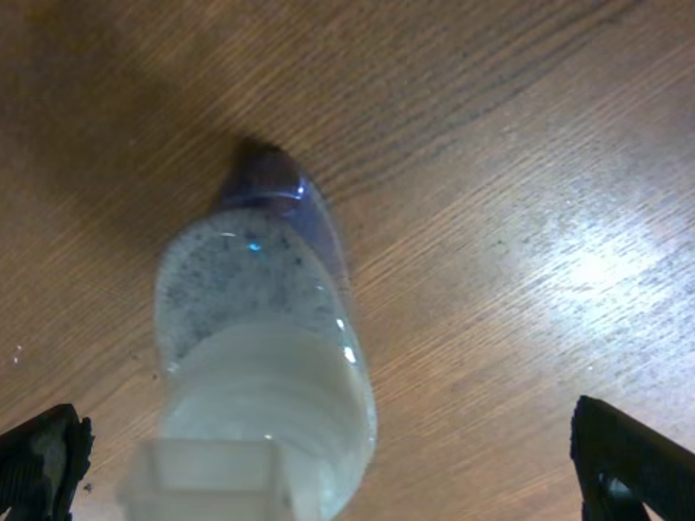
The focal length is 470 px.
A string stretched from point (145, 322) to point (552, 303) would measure 189 millimeters.
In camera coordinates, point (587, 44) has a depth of 185 millimeters.
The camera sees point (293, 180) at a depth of 187 millimeters.
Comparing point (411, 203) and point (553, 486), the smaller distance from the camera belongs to point (411, 203).
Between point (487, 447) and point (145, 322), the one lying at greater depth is point (487, 447).
